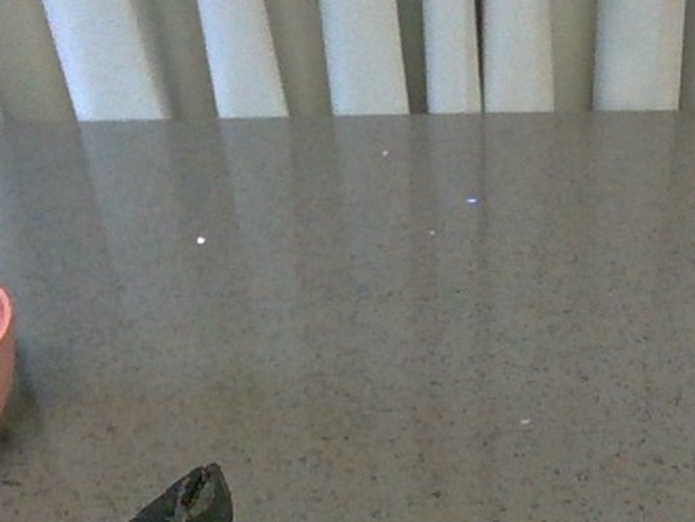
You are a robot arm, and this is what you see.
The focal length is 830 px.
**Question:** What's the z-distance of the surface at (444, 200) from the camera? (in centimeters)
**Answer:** 56.1 cm

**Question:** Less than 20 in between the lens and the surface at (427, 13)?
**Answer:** No

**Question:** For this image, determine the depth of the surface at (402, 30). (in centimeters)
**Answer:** 70.4 cm

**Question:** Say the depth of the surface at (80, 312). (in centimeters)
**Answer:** 46.7 cm

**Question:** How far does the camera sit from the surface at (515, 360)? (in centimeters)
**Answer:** 38.6 cm

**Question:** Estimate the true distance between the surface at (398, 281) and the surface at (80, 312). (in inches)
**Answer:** 6.7 in

